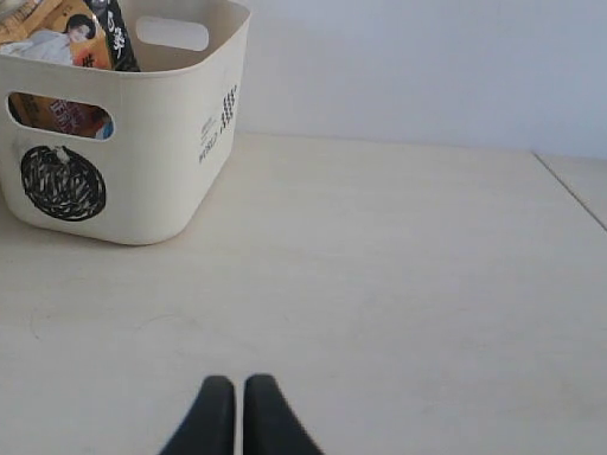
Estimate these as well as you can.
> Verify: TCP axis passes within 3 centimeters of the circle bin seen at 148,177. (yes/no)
no
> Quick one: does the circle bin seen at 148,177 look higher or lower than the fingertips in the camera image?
In the camera image, the circle bin seen at 148,177 appears higher than the fingertips.
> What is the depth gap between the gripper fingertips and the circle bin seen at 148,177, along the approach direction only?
Around 31.5 centimeters to go.
